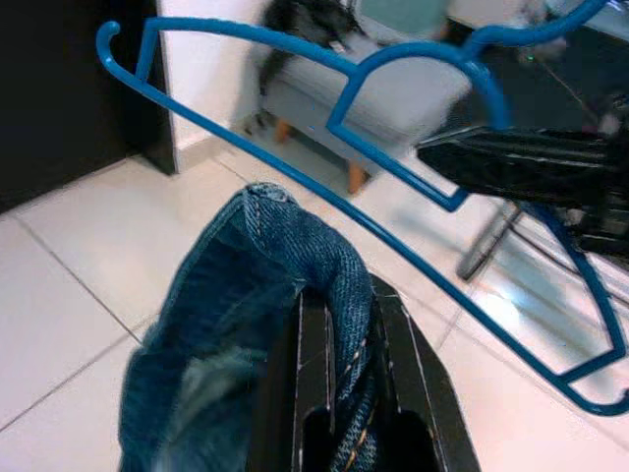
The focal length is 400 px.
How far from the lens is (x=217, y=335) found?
0.14 meters

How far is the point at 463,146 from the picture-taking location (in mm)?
172

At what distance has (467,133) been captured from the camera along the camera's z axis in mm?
176

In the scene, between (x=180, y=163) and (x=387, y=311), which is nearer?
(x=387, y=311)

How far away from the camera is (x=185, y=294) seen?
0.453ft

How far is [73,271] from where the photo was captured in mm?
858

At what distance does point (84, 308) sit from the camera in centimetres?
82.9

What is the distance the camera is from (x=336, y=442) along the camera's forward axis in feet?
0.23

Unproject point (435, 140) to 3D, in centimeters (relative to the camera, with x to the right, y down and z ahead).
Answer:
(5.3, -4.3, 18.1)

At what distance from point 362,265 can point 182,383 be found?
0.11 m

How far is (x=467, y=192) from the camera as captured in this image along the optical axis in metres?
0.19

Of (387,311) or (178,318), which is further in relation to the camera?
(178,318)

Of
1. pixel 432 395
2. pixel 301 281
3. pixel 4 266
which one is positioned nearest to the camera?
pixel 432 395

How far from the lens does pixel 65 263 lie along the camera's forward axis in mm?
863

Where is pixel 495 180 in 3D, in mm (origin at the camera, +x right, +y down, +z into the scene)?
(77, -24, 173)

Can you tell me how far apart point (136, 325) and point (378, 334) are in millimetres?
862

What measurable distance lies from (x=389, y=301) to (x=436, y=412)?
0.03m

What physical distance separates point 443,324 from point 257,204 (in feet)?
2.94

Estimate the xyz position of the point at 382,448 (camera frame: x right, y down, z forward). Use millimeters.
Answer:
(12, 38, 72)

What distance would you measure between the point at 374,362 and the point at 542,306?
42.66 inches

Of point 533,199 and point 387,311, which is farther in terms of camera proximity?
point 533,199

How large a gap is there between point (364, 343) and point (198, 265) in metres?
0.07

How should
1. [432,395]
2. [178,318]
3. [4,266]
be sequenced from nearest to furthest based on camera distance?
[432,395] < [178,318] < [4,266]
